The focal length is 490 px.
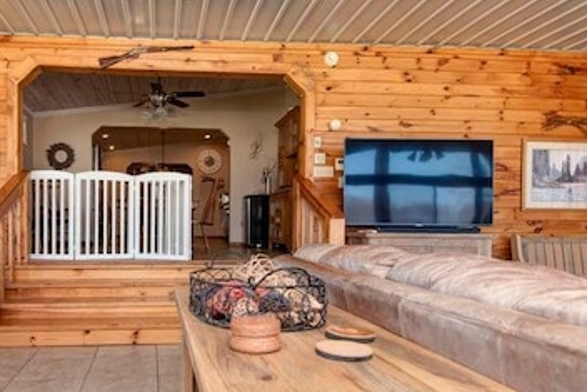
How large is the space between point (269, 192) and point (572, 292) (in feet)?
25.6

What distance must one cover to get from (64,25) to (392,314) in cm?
411

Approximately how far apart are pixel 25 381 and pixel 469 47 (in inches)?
195

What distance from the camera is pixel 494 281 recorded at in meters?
1.11

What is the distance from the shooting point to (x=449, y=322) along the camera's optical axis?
102 cm

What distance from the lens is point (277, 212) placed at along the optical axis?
7.71m

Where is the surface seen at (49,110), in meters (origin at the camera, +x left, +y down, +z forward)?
(4.67, -1.63, 8.74)

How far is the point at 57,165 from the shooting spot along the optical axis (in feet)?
28.8

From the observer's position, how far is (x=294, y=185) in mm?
5139

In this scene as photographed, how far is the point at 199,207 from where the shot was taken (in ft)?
34.0

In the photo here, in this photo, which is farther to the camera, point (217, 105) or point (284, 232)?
point (217, 105)

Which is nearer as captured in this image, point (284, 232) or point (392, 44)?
point (392, 44)

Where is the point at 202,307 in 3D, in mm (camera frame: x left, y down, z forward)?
(244, 297, 1248)

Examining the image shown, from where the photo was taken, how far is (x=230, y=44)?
15.6ft

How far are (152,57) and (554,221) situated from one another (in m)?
4.38

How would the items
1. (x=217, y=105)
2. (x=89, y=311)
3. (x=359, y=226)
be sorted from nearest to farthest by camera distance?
(x=89, y=311) < (x=359, y=226) < (x=217, y=105)

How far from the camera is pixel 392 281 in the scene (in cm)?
144

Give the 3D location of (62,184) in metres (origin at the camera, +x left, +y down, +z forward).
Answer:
(2.38, -0.13, 4.70)

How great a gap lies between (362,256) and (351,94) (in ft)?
11.7

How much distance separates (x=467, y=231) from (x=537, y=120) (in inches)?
54.7

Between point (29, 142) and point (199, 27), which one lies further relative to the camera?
point (29, 142)

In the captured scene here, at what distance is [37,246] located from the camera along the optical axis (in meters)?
4.75

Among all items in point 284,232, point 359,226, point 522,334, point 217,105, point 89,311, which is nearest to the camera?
point 522,334
